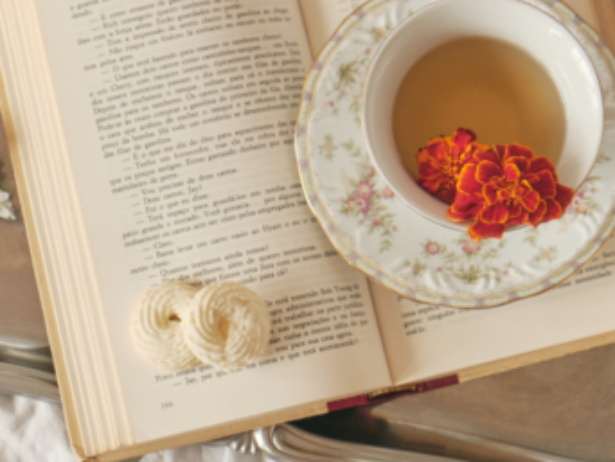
Question: Give the depth of the open book relative to the camera. Answer in metres. Roughly is fine. Answer in a sentence.
Answer: The range from the camera to the open book is 0.44 meters.

Question: what is distance between the teacup located at [515, 35] and the open book located at [222, 168]
Answer in metres. Roughly is fine. Answer in a sentence.
Answer: Between the teacup located at [515, 35] and the open book located at [222, 168], the distance is 0.14 meters.

Question: Give me the depth of the teacup. Answer in metres. Roughly is fine. Answer in a sentence.
Answer: Looking through the camera, the teacup is about 0.43 meters away.

Question: Kindly provide the distance between the floral patterned saucer located at [405, 229] and the spot at pixel [286, 182]. Answer in metres. Roughly is fine. Answer in a sentence.
Answer: The direct distance between the floral patterned saucer located at [405, 229] and the spot at pixel [286, 182] works out to 0.05 meters.

Question: Tell me how far into the scene the spot at pixel [286, 182] sits, measured from the camera. Answer in metres. Roughly is fine. Answer in a sentence.
Answer: Relative to the camera, the spot at pixel [286, 182] sits at a depth of 0.45 meters.

